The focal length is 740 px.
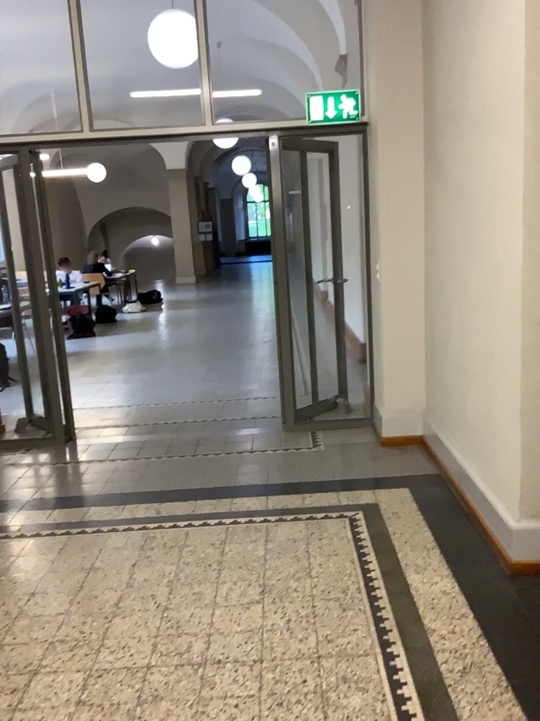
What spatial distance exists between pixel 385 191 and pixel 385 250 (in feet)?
1.22

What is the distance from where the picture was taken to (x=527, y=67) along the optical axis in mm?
2750

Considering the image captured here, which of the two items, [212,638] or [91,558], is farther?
[91,558]

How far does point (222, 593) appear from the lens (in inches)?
121

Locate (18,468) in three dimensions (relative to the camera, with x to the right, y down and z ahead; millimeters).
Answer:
(-1653, 712, 4885)

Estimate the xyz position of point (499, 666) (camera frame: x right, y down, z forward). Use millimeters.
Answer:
(768, 1022, 2435)

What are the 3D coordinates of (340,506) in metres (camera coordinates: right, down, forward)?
(0.38, 0.79, 3.97)

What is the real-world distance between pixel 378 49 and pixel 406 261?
4.35ft

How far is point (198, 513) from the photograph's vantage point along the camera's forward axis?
3987 millimetres

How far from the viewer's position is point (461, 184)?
151 inches

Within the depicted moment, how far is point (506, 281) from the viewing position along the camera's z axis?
3.01 meters

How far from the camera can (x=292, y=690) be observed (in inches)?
94.7

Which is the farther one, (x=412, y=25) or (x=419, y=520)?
(x=412, y=25)

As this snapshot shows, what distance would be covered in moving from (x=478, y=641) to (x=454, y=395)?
6.28 feet

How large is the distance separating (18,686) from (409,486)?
93.5 inches

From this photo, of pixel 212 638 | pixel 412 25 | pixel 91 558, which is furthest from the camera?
pixel 412 25

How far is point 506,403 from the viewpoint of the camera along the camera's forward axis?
3108mm

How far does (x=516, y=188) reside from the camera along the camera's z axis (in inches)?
112

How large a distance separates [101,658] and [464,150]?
113 inches

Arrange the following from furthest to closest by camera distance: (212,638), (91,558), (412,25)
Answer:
(412,25), (91,558), (212,638)

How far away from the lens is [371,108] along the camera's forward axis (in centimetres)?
476

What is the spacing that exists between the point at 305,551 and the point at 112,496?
140 cm
